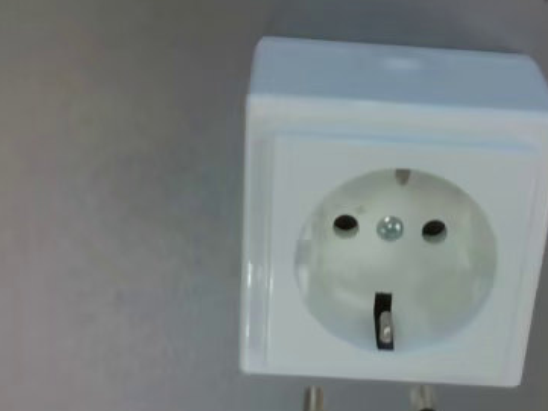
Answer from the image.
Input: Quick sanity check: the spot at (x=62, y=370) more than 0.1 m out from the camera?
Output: yes
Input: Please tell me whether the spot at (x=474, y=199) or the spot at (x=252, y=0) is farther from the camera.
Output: spot at (x=252, y=0)
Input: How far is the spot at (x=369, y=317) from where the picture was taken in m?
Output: 0.195
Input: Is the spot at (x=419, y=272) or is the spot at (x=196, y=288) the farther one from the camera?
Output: spot at (x=196, y=288)
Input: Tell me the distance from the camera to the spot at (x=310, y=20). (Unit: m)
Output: 0.213
